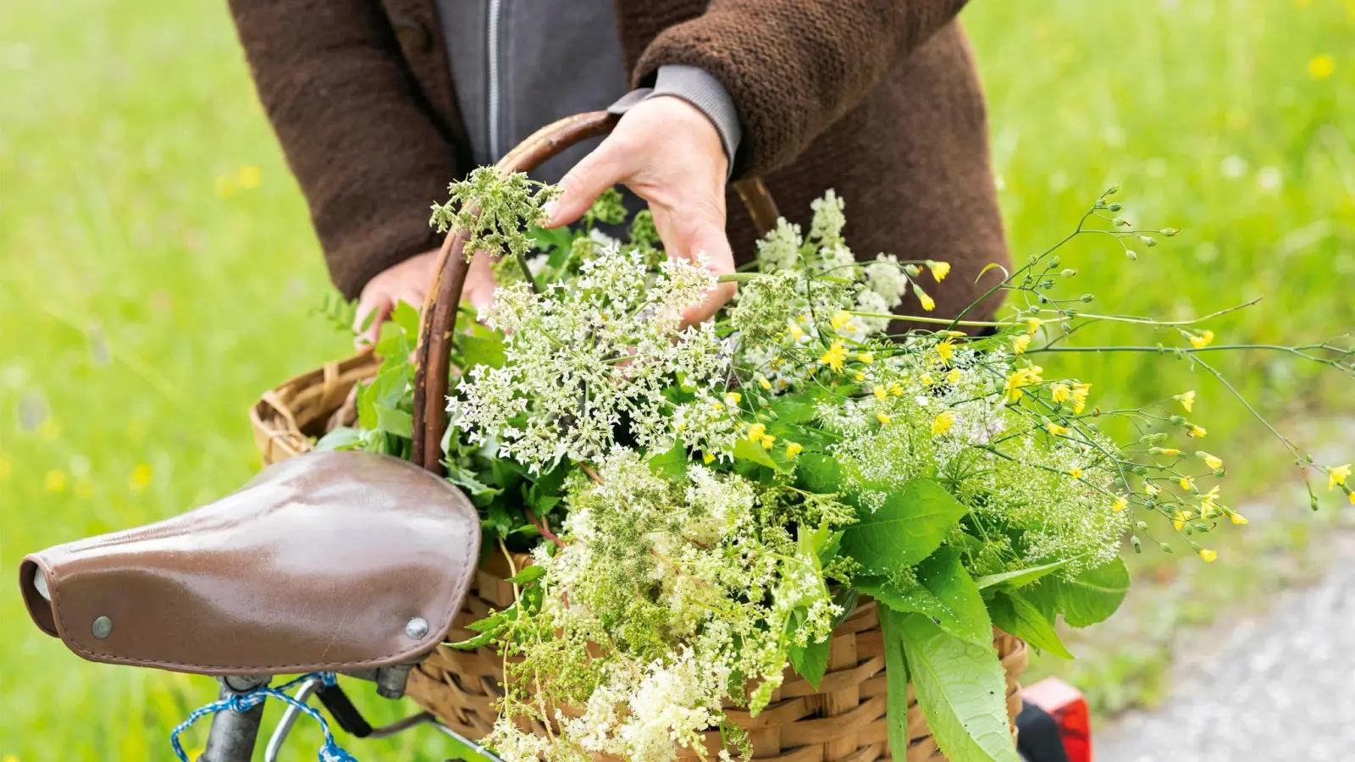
Distance (the basket handle seen at x=457, y=277, the brown leather saddle seen at x=271, y=574) = 20 cm
longest extent of the white flower cluster seen at x=596, y=363 = 16 cm
est. length of the brown leather saddle = 26 cm
camera-to-white flower cluster seen at x=596, y=363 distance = 95 cm
